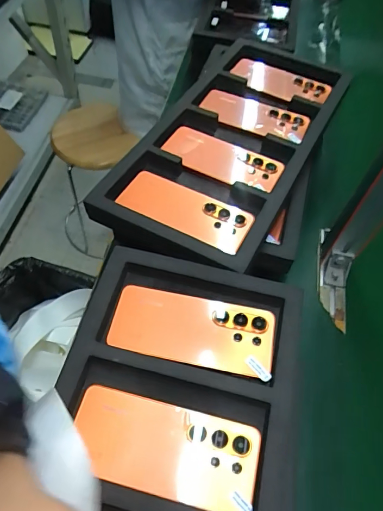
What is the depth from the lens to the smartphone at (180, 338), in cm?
40.3
